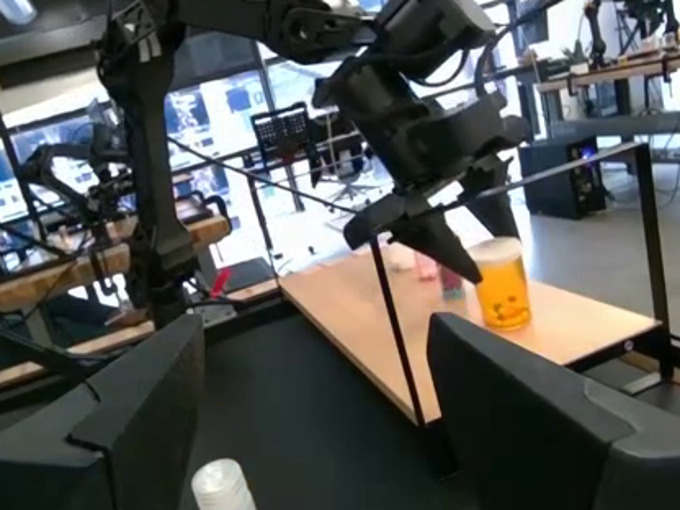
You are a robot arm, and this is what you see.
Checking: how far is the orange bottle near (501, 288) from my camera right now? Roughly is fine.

Its depth is about 0.45 m.

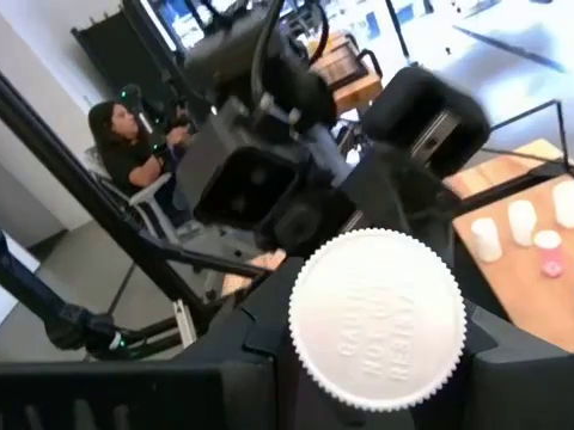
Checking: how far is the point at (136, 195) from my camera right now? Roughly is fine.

Its depth is about 2.39 m.

